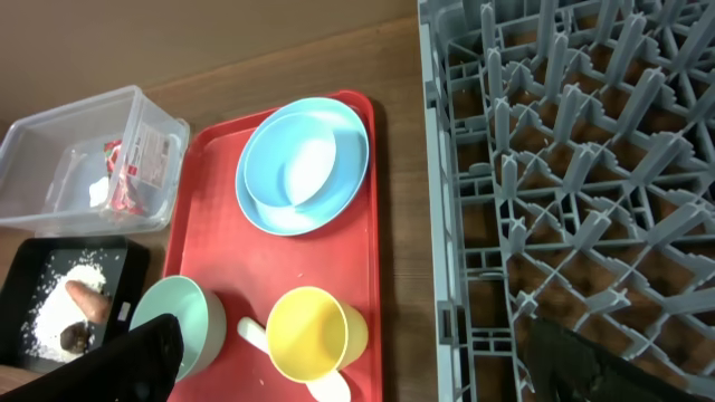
I need to move sideways to line up with the pale blue bowl at column 286, row 221, and the move is 3 in left.
In the gripper's forward direction, the gap from the tips to the spoon measures 7 in.
The gripper, to aim squarely at the spoon, must move in the image down.
Ignoring sideways offset, the pale blue bowl at column 286, row 221 is ahead of the fingertips along the approach axis by 12 in.
